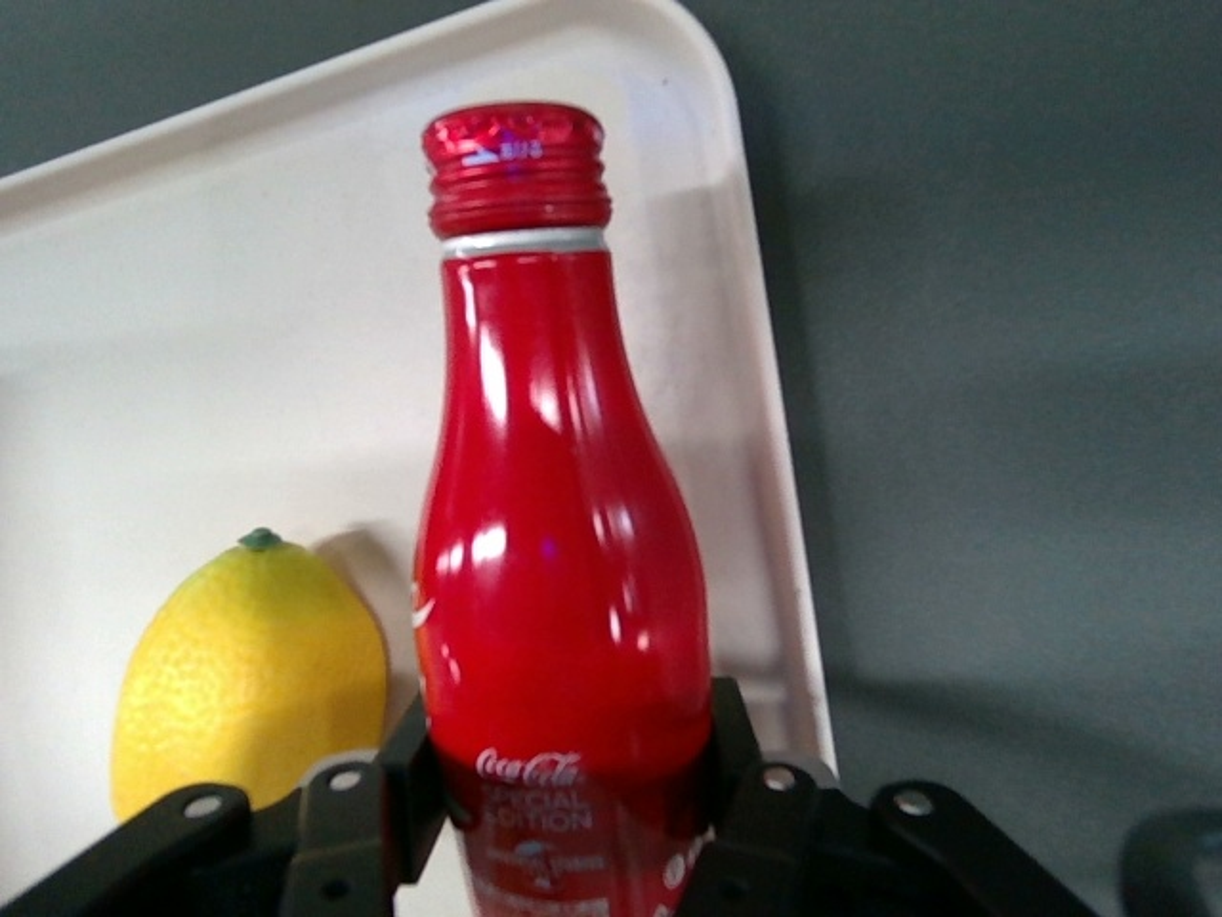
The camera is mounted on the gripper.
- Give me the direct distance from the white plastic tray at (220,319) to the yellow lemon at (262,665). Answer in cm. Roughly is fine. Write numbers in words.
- ten centimetres
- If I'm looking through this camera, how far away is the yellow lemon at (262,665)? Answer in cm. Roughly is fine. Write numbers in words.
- fifteen centimetres
